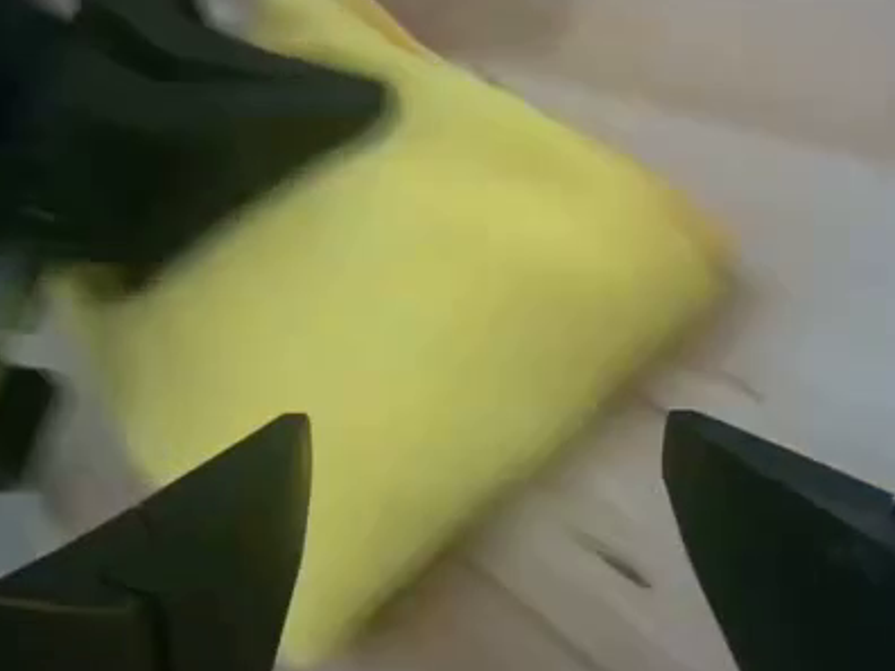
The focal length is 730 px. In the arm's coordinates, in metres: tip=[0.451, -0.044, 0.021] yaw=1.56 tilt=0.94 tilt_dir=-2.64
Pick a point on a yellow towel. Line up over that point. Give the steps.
Yellow towel: at (432, 299)
Going straight down, the gripper lands at: (580, 473)
Offset right in the image ≈ -0.020 m
Offset up in the image ≈ 0.034 m
Image right, in the arm's axes = (cos(yaw), sin(yaw)) = (cos(1.56), sin(1.56)) = (0.011, 1.000)
Image up, in the arm's axes = (-sin(yaw), cos(yaw)) = (-1.000, 0.011)
Move = offset right × image right + offset up × image up = -0.020 × (0.011, 1.000) + 0.034 × (-1.000, 0.011) = (-0.034, -0.020) m
Target = tip + move = (0.451, -0.044) + (-0.034, -0.020) = (0.417, -0.064) m
Distance to move = √((-0.034)² + (-0.020)²) = 0.039 m
Lined up to begin with (within 0.02 m)? 0.039 ≥ 0.02, so no
